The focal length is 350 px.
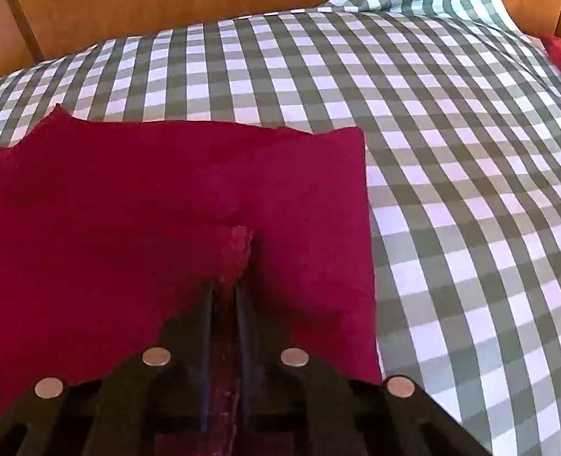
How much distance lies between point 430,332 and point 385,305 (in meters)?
0.023

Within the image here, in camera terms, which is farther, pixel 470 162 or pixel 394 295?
pixel 470 162

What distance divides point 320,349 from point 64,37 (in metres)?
0.410

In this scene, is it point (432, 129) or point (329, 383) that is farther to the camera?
point (432, 129)

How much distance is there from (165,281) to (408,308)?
3.90 inches

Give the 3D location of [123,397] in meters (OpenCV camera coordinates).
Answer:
(-0.031, 0.036, 0.059)

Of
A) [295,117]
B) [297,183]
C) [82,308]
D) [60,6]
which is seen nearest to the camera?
[82,308]

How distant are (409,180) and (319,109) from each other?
2.82 inches

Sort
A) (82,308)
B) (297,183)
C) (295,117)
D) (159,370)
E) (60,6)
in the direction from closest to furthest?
(159,370)
(82,308)
(297,183)
(295,117)
(60,6)

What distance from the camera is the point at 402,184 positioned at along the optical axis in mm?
171

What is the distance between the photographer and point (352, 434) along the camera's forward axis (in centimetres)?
5.7

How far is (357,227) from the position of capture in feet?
0.457

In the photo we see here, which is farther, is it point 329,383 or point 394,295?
point 394,295

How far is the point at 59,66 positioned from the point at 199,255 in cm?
27.2

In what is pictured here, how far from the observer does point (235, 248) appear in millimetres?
133

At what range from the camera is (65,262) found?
0.415 ft

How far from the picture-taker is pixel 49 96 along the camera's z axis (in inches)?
8.76

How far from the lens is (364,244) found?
0.136 m

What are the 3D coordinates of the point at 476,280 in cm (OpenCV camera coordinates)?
(9.2, 2.5, 14.0)

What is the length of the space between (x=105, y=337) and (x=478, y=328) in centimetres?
15.2

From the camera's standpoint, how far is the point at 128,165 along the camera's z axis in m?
0.161

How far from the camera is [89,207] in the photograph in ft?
0.476

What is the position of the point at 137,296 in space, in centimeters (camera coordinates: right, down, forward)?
(-5.4, 2.7, 12.2)
